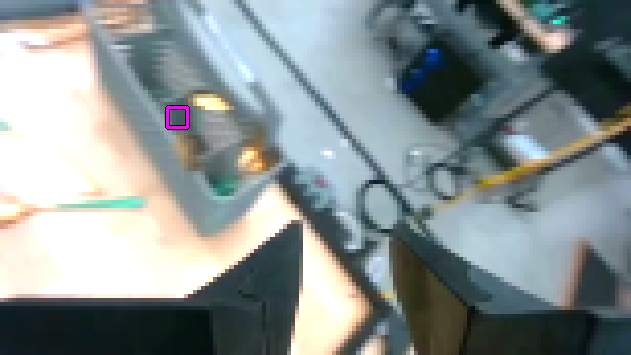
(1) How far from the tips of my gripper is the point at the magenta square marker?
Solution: 0.39 m
